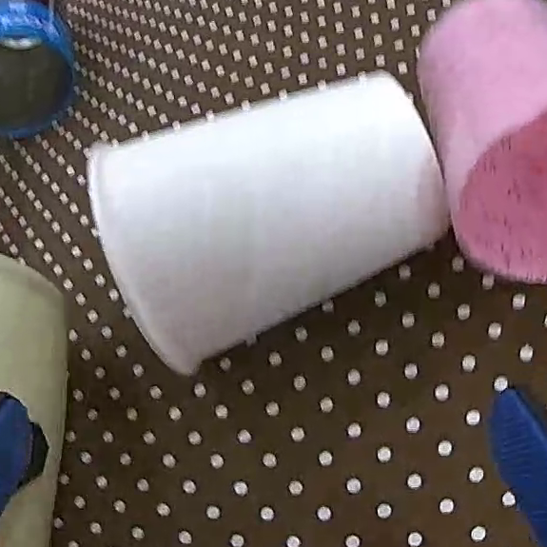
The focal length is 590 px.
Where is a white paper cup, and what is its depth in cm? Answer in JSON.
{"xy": [237, 220], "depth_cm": 14.5}
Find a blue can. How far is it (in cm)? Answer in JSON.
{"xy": [15, 87], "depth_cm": 29.5}
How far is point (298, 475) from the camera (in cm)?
15.9
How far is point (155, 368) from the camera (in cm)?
19.9
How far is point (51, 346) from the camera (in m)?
0.18
